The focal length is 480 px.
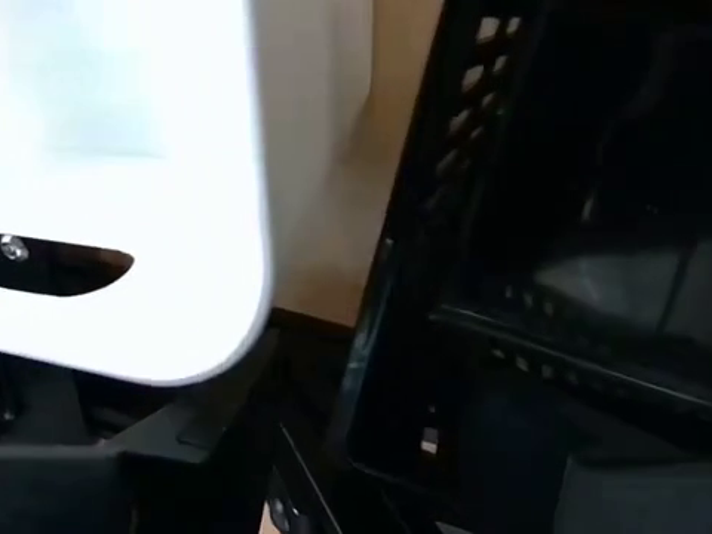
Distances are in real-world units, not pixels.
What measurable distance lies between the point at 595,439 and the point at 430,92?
2.37 inches

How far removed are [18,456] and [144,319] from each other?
33 millimetres

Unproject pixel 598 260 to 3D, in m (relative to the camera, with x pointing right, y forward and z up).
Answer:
(0.063, 0.129, 0.002)

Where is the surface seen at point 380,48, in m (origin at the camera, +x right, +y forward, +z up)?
(0.006, 0.117, 0.053)

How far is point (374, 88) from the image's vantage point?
0.397ft

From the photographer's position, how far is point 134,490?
3.4 cm

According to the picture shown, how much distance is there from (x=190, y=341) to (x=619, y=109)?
11.0 centimetres

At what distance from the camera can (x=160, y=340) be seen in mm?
60

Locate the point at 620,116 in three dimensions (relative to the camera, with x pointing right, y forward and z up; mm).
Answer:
(62, 117, 35)

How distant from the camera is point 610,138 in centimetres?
11.9

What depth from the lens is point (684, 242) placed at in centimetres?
12.4

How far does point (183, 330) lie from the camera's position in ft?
0.203

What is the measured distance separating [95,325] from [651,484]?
2.67 inches

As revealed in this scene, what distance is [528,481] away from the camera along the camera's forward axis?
67 mm

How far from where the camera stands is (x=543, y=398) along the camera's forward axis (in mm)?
74

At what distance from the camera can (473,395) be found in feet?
0.269
